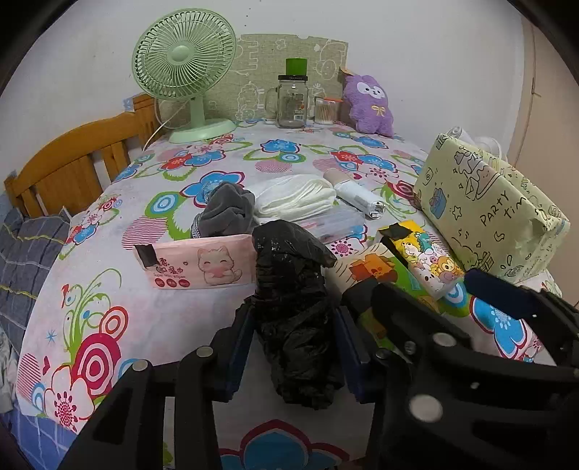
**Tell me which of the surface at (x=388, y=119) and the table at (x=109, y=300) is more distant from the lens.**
the surface at (x=388, y=119)

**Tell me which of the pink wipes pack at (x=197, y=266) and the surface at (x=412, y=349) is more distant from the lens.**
the pink wipes pack at (x=197, y=266)

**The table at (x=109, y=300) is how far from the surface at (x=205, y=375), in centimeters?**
14.0 centimeters

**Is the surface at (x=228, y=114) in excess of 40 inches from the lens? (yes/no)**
no

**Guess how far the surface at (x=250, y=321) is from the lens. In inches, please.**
4.1 inches

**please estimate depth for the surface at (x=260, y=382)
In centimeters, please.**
10.8 centimeters

